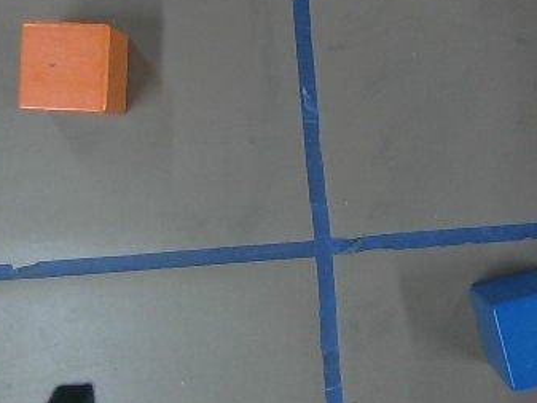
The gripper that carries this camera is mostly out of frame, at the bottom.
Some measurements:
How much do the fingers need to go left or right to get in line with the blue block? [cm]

13.2 right

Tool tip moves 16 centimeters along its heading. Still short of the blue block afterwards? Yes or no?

yes

